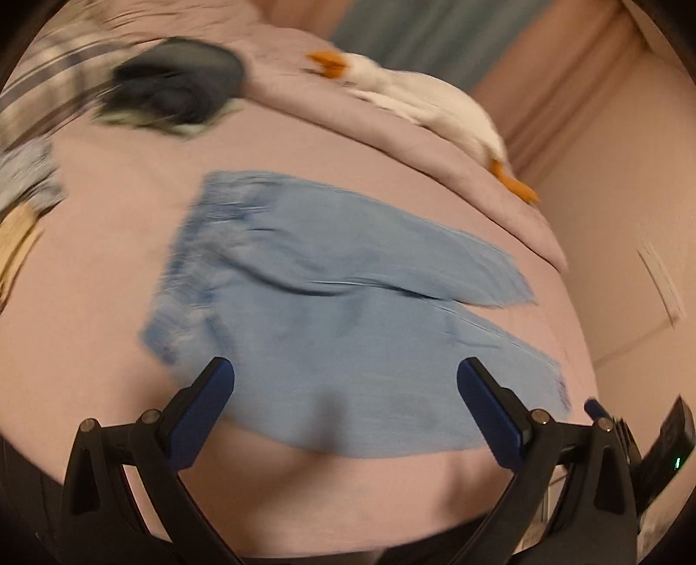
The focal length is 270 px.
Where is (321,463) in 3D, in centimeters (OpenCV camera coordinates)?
(-2.0, 13.0, 16.1)

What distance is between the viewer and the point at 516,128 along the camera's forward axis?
3.430 feet

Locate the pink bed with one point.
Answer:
(109,270)

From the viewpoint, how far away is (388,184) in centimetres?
48.3

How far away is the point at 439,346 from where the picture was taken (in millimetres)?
295

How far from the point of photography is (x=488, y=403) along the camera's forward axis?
8.1 centimetres

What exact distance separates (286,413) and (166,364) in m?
0.09

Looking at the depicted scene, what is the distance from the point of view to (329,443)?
17.4 centimetres

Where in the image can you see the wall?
(631, 217)

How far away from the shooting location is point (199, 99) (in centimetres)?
25.2

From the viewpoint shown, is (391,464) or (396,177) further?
(396,177)

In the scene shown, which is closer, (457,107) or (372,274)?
(372,274)

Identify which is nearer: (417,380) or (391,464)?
(391,464)

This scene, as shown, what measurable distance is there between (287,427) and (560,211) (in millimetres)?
1576

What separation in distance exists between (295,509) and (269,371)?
0.11 meters

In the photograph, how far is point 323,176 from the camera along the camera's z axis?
1.276 feet

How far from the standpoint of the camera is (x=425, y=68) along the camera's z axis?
886mm

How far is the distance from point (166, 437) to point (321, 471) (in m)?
0.14

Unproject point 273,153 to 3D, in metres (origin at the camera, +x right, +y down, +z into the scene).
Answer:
(-0.117, -0.200, 0.366)
